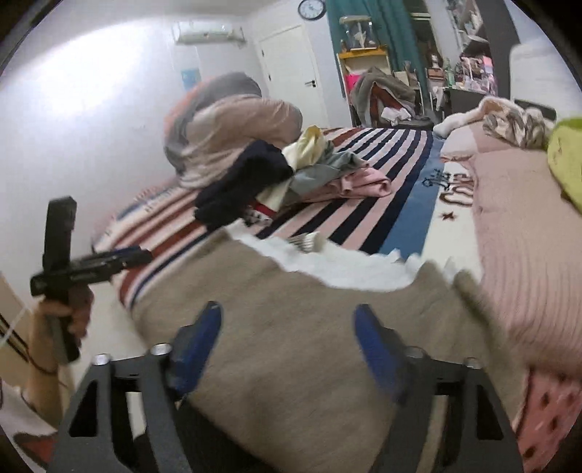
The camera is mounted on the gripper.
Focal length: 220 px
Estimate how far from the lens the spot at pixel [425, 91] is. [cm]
Approximately 171.1 cm.
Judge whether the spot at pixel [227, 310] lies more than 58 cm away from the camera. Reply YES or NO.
NO.
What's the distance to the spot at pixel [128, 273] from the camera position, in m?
Approximately 0.448 m.
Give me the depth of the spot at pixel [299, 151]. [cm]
Approximately 44.5 cm.
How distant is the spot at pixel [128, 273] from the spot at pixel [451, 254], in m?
Approximately 0.662 m.
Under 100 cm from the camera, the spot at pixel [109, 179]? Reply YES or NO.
NO.
